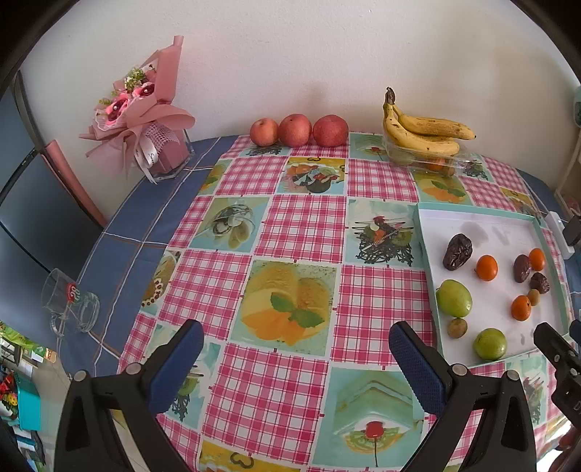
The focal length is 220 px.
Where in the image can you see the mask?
can't see any mask

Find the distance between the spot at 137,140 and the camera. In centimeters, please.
about 31.0 cm

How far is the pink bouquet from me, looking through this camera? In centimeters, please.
about 29.4 cm

